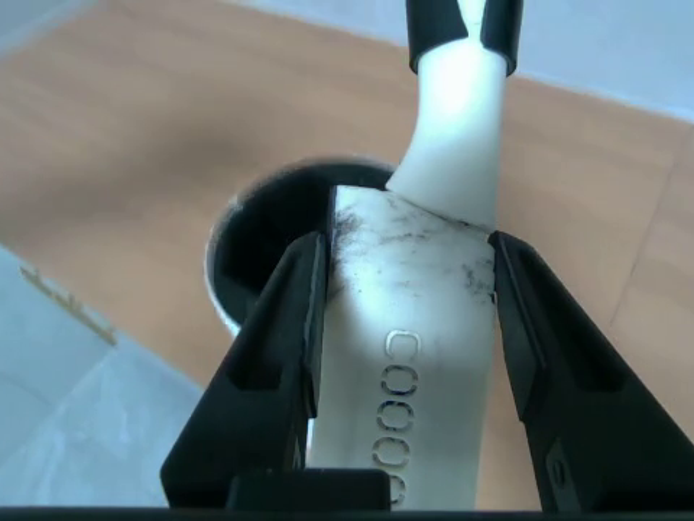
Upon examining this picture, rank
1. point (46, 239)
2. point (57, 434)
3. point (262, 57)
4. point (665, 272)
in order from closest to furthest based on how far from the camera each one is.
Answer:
1. point (665, 272)
2. point (46, 239)
3. point (262, 57)
4. point (57, 434)

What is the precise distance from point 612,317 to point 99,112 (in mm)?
811

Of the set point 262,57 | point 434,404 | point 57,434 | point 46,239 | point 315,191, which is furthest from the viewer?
point 57,434

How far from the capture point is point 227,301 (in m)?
0.28

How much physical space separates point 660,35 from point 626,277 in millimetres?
318

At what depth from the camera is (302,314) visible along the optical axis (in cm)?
9.7

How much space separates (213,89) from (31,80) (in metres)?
0.37

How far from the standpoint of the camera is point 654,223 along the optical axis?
51.9cm

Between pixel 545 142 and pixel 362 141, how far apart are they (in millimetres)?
248

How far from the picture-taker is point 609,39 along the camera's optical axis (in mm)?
595

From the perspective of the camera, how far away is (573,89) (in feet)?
2.20

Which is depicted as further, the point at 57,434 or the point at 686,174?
the point at 57,434

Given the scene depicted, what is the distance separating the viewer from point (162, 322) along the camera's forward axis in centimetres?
52.6

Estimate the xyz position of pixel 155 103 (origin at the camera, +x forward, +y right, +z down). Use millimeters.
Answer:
(791, -313, -257)

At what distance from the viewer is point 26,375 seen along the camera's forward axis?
1189mm

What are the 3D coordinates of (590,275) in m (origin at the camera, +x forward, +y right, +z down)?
(0.488, 0.259, 0.016)

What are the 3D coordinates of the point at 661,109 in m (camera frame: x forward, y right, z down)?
(0.617, 0.429, -0.206)

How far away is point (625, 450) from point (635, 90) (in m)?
0.71

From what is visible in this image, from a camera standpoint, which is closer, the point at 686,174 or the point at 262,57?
the point at 686,174

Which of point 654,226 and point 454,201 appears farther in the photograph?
point 654,226

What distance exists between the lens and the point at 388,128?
0.68 m

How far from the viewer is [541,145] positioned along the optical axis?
2.012 feet

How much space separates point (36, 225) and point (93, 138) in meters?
0.18
